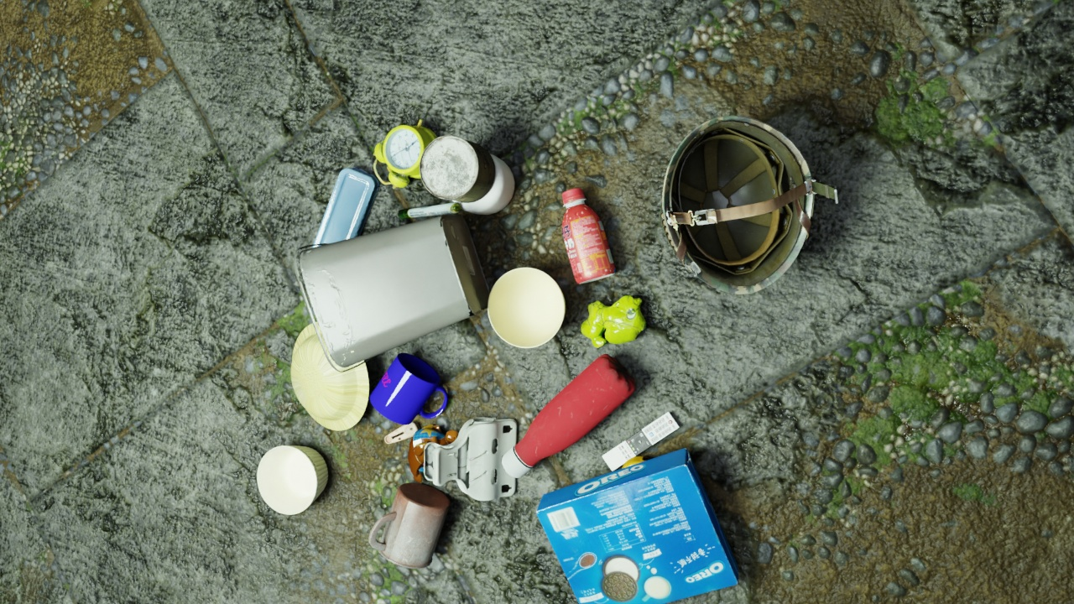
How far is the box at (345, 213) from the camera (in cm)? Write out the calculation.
Endpoints: (355, 168), (318, 247)
Actual size ~ 14.5 cm
Size in the image = sqrt((355 - 318)**2 + (247 - 168)**2) = 87 px
Focal length ~ 770 px
Distance = focal length * actual size / size in the image = 770 * 14.5 / 87 = 128.3 cm
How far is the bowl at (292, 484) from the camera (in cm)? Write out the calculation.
Endpoints: (256, 477), (328, 477)
Actual size ~ 12.2 cm
Size in the image = 328 - 256 = 72 px
Distance = focal length * actual size / size in the image = 770 * 12.2 / 72 = 130.5 cm
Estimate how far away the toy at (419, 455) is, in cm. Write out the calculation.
Endpoints: (455, 429), (414, 481)
Actual size ~ 10.5 cm
Size in the image = sqrt((455 - 414)**2 + (481 - 429)**2) = 66 px
Distance = focal length * actual size / size in the image = 770 * 10.5 / 66 = 122.5 cm
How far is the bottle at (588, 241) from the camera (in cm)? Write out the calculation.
Endpoints: (570, 189), (596, 280)
Actual size ~ 14.1 cm
Size in the image = sqrt((596 - 570)**2 + (280 - 189)**2) = 95 px
Distance = focal length * actual size / size in the image = 770 * 14.1 / 95 = 114.3 cm
